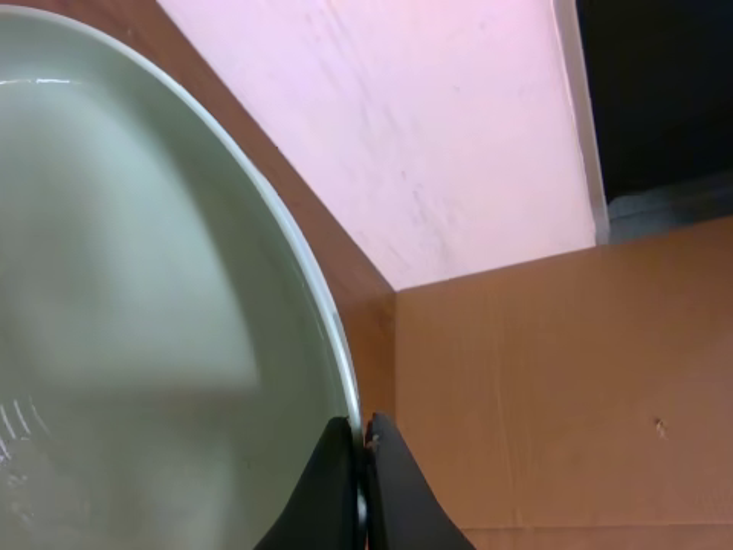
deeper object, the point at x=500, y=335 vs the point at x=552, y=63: point at x=500, y=335
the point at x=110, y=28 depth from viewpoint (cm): 43
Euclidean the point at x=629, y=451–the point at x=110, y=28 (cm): 76
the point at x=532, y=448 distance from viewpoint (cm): 70
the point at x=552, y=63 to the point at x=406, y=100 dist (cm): 17
